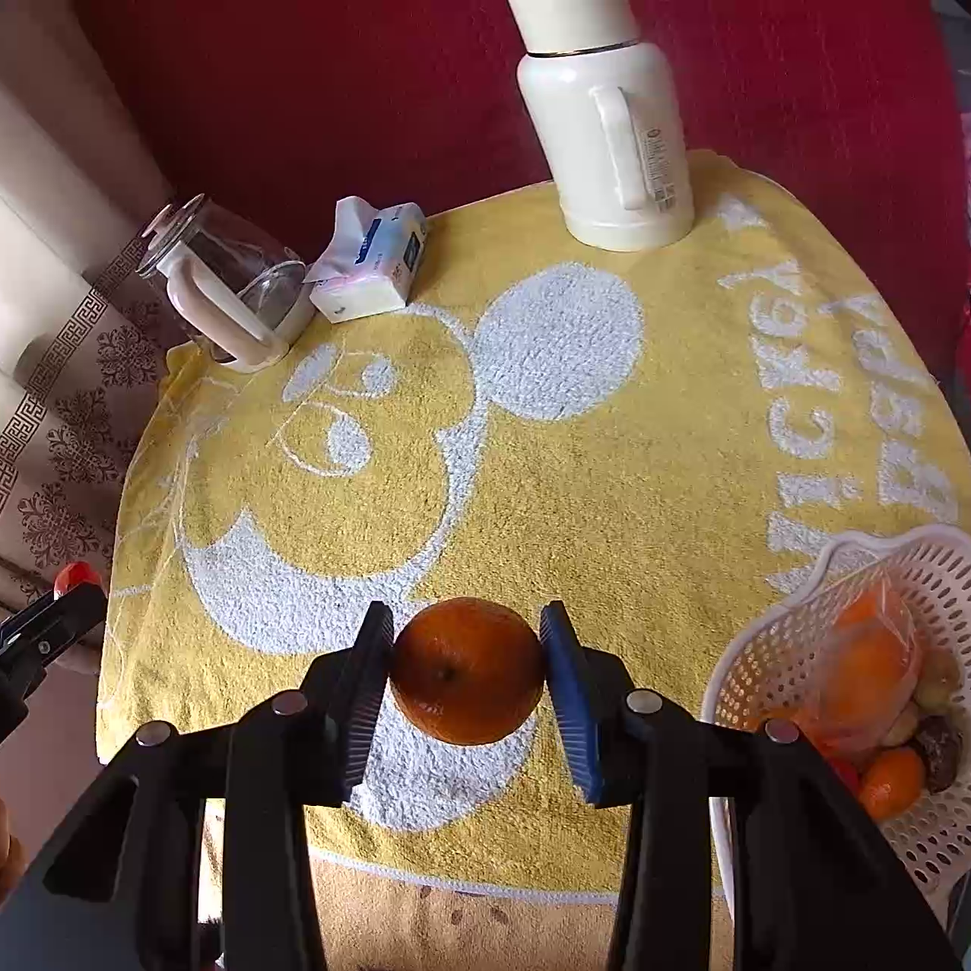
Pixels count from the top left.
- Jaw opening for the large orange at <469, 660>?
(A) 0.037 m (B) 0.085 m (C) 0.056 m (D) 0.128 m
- A
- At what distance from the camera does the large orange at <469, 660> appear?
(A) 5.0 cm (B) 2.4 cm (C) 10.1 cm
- C
